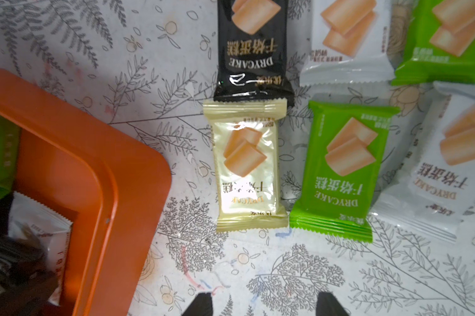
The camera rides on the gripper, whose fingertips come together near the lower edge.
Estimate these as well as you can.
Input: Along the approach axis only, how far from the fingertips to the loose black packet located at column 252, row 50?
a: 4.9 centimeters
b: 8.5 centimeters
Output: b: 8.5 centimeters
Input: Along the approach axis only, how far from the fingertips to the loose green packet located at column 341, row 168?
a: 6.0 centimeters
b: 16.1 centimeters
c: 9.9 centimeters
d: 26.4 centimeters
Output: a: 6.0 centimeters
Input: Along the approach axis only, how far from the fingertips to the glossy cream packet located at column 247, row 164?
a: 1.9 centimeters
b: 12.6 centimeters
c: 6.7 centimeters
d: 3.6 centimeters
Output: c: 6.7 centimeters
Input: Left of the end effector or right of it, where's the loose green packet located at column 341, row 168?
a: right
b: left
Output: a: right
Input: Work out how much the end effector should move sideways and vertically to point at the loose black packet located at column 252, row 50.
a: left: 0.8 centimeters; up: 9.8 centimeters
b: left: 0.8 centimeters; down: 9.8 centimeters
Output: a: left: 0.8 centimeters; up: 9.8 centimeters
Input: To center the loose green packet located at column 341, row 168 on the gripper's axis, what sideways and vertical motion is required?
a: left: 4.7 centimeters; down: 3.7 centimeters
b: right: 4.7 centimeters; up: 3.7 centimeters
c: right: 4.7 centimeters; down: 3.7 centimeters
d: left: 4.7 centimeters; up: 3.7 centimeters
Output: b: right: 4.7 centimeters; up: 3.7 centimeters
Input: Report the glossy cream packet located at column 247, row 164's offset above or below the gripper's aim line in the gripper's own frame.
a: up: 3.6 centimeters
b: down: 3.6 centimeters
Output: a: up: 3.6 centimeters
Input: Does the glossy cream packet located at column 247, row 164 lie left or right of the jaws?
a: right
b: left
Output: b: left
